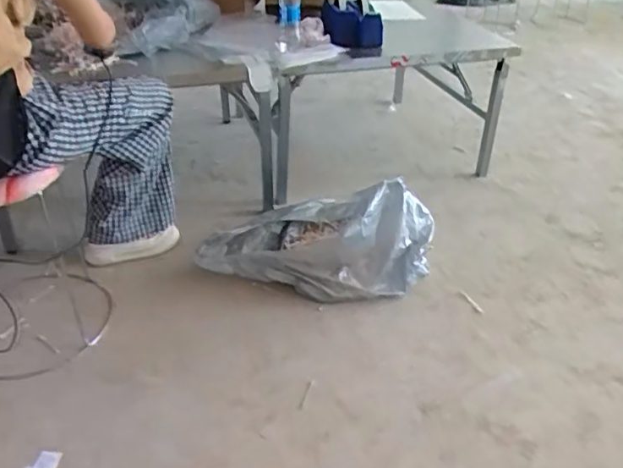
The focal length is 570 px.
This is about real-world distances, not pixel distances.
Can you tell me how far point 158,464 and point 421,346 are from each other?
612 mm

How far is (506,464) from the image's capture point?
1.061 m

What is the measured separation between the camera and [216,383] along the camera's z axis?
47.25 inches

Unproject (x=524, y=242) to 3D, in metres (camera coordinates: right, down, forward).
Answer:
(0.666, 0.026, 1.775)

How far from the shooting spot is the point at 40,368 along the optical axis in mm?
1238

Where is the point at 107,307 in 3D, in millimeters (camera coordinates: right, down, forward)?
(-504, 182, 1413)

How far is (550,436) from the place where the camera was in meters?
1.133

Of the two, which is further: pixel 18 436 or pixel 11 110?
pixel 18 436

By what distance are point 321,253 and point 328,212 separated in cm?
20.2

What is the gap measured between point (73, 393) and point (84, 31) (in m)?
0.891

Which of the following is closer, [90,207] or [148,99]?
[148,99]

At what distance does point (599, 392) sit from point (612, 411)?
0.047 metres

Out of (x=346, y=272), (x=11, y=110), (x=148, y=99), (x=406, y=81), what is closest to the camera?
(x=11, y=110)

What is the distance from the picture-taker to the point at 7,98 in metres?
0.958

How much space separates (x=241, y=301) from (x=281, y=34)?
0.723 m

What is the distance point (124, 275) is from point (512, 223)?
1170mm

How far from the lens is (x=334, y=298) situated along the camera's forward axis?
4.759ft

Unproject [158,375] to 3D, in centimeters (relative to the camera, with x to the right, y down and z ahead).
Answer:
(-32.4, 29.9, 121.5)

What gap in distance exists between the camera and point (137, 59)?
1.490 meters

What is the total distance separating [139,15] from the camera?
5.167ft

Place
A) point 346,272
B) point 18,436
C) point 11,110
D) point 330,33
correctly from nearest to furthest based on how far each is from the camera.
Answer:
point 11,110, point 18,436, point 346,272, point 330,33

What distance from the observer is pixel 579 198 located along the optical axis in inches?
74.24

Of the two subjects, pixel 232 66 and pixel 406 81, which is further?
pixel 406 81
